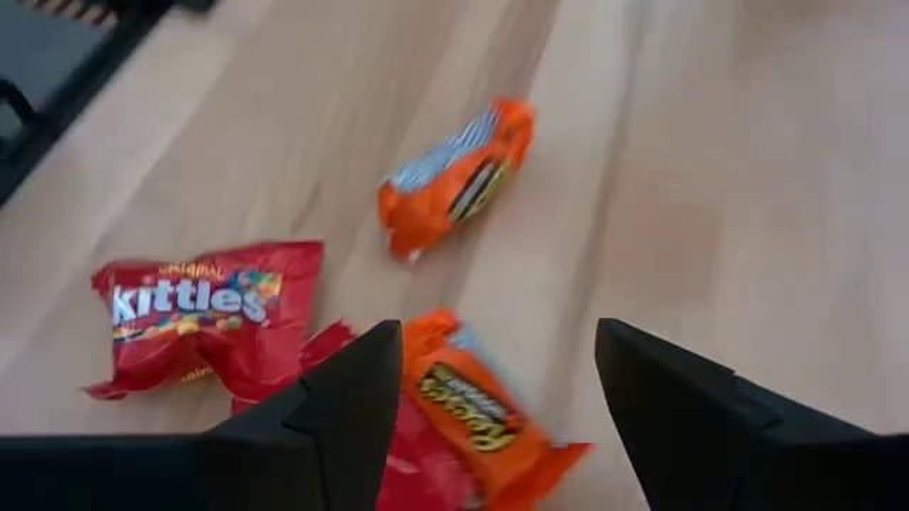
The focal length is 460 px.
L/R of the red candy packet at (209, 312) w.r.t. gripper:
left
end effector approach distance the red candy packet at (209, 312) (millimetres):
35
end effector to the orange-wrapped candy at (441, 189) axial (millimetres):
71
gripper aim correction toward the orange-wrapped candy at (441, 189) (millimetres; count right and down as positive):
[-17, -20]
